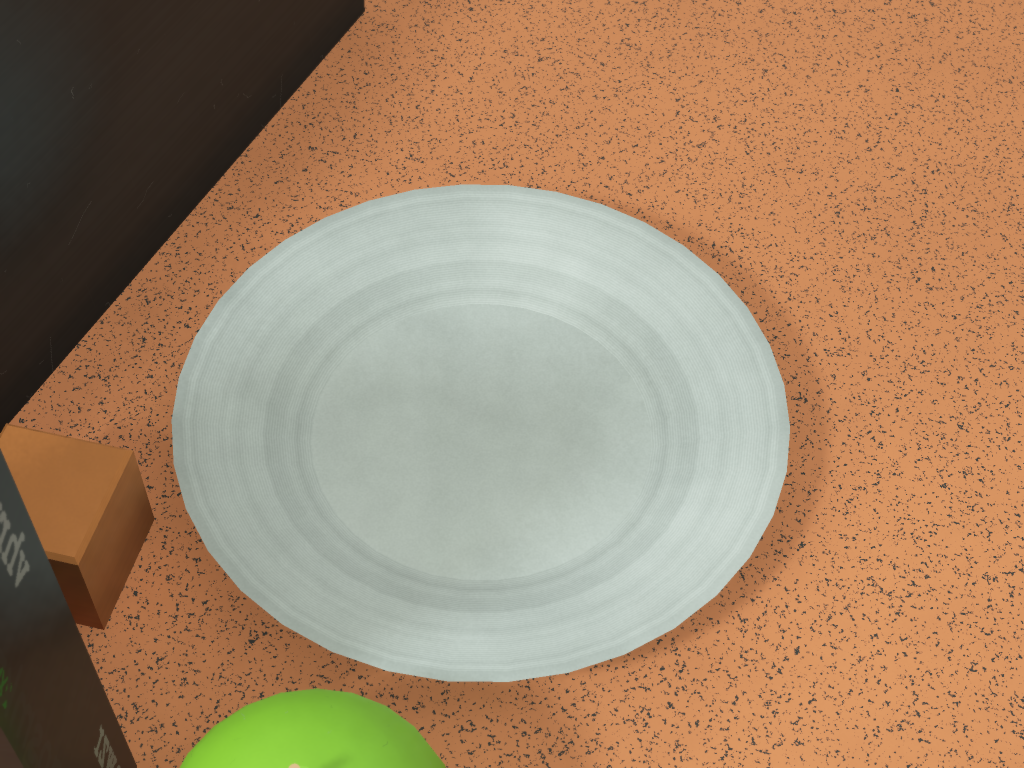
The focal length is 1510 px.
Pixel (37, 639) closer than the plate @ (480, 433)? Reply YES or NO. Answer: YES
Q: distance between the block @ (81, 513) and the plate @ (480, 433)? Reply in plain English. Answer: The distance is about 4.9 in.
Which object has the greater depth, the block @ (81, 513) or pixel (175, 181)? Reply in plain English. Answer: Pixel (175, 181).
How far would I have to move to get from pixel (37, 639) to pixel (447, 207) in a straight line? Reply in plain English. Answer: Around 9.2 in.
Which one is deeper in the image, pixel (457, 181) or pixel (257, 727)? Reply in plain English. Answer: Farther: pixel (457, 181)
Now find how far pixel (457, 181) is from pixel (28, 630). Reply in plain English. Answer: Straight line: 10.7 in.
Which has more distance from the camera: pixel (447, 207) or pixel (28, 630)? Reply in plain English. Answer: It would be pixel (447, 207).
